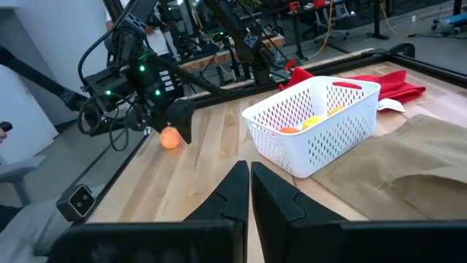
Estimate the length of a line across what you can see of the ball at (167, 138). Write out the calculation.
True span ~ 4.9 cm
Edges: (160, 138), (180, 138)
Span in the image = 180 - 160 = 20 px
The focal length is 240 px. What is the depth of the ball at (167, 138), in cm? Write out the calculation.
Distance from the camera = focal length * true span / span in the image = 240 * 4.9 / 20 = 58.8 cm
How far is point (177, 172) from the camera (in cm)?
47.5
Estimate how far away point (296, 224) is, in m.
0.06
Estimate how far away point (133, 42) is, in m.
0.46
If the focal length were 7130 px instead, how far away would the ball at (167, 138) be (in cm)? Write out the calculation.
Distance from the camera = focal length * true span / span in the image = 7130 * 4.9 / 20 = 1746.8 cm
